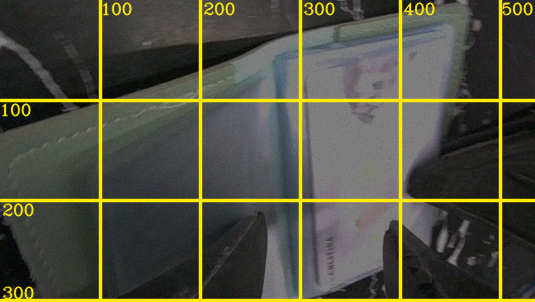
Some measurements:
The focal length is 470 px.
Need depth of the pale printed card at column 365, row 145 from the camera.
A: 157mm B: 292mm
A
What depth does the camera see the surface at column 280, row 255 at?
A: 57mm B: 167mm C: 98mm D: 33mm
B
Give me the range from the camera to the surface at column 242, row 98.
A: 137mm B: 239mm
A
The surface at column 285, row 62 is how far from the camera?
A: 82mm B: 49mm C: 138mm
C
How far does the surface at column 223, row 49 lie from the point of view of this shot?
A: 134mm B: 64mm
A
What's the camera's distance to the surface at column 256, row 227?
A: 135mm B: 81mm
A
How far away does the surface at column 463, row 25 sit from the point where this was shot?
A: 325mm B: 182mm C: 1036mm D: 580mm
B
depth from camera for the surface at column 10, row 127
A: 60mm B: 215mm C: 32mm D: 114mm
D
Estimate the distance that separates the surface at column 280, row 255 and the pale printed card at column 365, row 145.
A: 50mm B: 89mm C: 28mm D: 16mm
A
